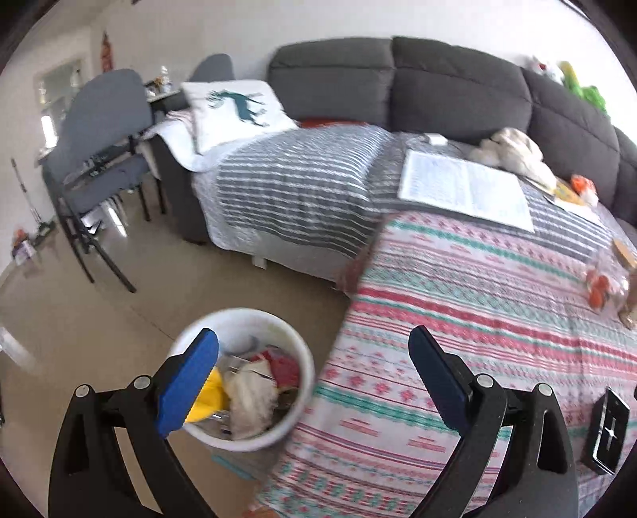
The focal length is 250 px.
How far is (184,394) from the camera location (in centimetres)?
7.3

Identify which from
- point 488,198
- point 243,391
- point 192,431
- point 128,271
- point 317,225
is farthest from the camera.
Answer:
point 128,271

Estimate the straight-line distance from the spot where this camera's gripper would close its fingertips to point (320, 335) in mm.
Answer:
504

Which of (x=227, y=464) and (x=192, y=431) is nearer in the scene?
(x=192, y=431)

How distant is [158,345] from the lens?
23.77 inches

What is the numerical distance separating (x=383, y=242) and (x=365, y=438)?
0.951 ft

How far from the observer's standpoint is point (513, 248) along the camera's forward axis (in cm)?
33.5

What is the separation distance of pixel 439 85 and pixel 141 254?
143.8cm

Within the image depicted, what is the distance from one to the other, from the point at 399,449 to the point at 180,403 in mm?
200

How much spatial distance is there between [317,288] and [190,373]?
2.130 feet

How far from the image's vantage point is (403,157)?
1.762 feet

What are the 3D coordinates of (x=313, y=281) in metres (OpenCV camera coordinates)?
(0.001, 0.054, 0.743)

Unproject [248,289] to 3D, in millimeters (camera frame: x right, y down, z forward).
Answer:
(-203, 81, 745)

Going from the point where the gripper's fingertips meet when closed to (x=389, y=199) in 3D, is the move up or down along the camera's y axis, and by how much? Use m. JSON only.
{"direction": "up", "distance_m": 0.159}

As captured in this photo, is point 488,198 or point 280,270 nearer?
point 488,198

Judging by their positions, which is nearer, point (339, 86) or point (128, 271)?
point (339, 86)

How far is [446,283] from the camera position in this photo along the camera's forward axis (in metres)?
0.308

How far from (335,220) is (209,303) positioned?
47.1cm

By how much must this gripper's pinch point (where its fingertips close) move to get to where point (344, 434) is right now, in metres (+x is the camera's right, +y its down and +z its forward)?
(0.029, 0.123, 0.055)

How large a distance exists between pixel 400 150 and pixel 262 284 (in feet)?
1.868

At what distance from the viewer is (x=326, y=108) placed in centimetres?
81.4

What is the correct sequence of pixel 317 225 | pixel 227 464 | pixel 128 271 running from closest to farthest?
pixel 227 464 < pixel 317 225 < pixel 128 271

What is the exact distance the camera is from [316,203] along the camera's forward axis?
0.532 metres

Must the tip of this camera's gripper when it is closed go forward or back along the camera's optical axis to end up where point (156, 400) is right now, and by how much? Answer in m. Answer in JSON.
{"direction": "back", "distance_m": 0.072}

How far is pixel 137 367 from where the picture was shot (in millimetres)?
542

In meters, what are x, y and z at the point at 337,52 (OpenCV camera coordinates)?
(0.096, -0.868, 0.730)

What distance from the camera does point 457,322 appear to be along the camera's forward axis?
26.2 centimetres
